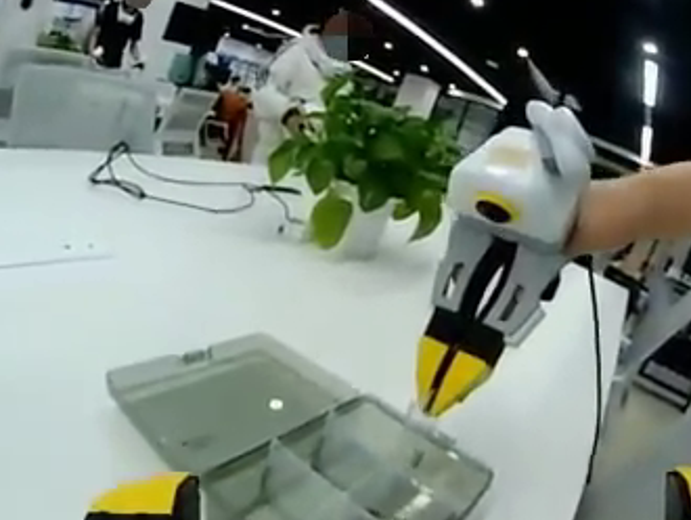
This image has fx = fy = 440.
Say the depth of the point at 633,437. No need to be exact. 1.8 m
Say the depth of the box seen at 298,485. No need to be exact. 0.2 m
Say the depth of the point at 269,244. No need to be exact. 0.7 m
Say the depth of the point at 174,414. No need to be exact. 0.3 m
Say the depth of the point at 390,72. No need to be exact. 5.7 m
